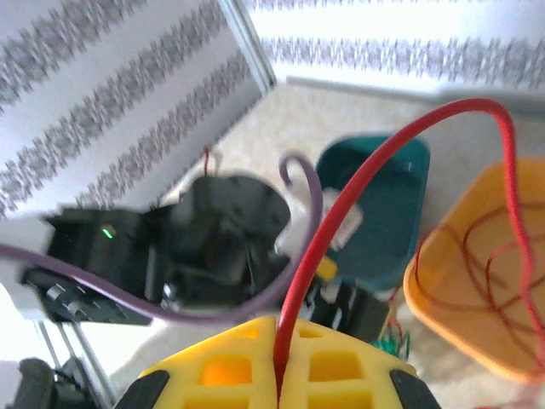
Depth-wise, the surface at x=71, y=334 exceeds the orange bin near x=477, y=281 by 8 inches.
The straight-line distance between the surface at x=71, y=334 and the orange bin near x=477, y=281 is 26 inches.
The estimated depth of the surface at x=220, y=69 from the camera is 32 inches.
From the lens, the surface at x=34, y=233 is about 9 inches away.
In camera coordinates, the surface at x=433, y=365 has a depth of 14 inches.
The surface at x=470, y=75 is more remote from the camera than the surface at x=503, y=333 by 7 inches.
The depth of the surface at x=168, y=198 is 29 inches.
